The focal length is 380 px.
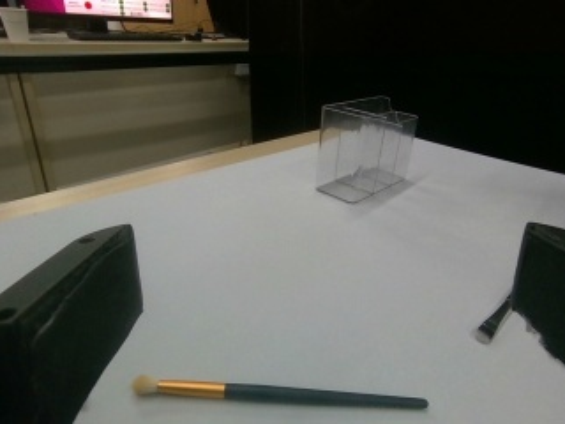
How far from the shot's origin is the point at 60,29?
5.171 ft

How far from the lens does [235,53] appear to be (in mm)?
1471

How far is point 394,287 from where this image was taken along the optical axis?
11.91 inches

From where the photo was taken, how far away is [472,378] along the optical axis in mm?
226

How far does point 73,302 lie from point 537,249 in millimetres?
83

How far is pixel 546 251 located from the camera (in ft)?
0.23

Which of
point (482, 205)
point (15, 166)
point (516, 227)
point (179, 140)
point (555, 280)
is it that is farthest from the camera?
point (179, 140)

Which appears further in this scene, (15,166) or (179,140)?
(179,140)

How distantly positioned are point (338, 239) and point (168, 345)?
0.611 feet

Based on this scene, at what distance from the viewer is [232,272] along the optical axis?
308mm

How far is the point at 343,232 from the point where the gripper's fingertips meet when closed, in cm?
26.8

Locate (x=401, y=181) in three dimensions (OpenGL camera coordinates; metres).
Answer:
(0.159, 0.041, -0.508)

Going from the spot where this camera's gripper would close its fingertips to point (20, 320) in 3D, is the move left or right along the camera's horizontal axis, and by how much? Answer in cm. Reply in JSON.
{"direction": "left", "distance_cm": 4.7}

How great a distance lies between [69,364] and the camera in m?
0.06

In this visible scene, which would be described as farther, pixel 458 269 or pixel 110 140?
pixel 110 140

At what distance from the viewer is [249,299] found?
0.920ft

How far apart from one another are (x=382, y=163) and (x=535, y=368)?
0.27 meters

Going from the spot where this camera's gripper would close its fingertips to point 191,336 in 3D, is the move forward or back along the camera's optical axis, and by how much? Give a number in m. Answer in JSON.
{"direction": "forward", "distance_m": 0.131}

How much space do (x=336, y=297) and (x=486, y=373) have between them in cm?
10.7

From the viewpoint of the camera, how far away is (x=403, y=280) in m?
0.31

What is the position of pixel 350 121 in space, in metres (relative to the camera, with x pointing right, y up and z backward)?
(0.072, 0.096, -0.402)

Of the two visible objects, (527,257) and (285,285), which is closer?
(527,257)

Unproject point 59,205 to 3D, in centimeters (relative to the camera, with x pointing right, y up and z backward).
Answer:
(-25.9, 0.7, -44.7)

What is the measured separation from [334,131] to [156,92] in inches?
53.21

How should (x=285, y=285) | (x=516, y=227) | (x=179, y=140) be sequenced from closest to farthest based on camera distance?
(x=285, y=285), (x=516, y=227), (x=179, y=140)

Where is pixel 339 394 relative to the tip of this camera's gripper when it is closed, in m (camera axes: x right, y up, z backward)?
(0.020, -0.091, -0.093)

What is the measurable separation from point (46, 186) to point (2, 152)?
0.18 metres
